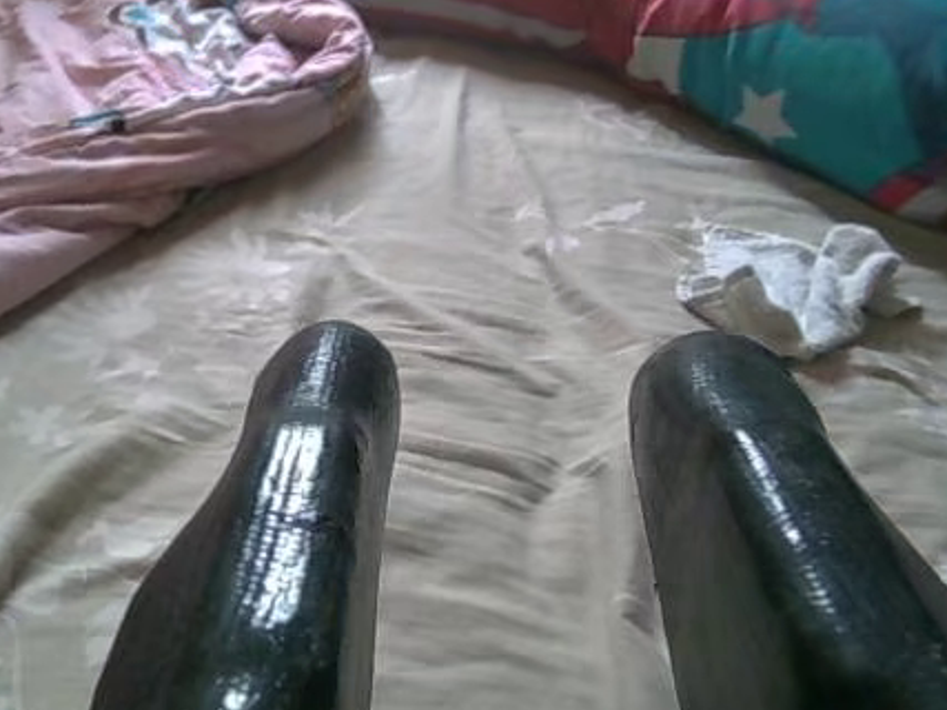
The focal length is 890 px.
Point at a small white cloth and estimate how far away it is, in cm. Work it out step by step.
Position in the image: (801, 300)
Opposite edges: (677, 295), (897, 291)
Size in pixels = sqrt((897 - 677)**2 + (295 - 291)**2) = 220 px
Actual size ~ 16.7 cm
Depth = focal length * actual size / size in pixels = 890 * 16.7 / 220 = 67.6 cm
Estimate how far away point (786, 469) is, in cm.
7.3
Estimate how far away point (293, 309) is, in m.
0.589
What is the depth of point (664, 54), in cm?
87.1
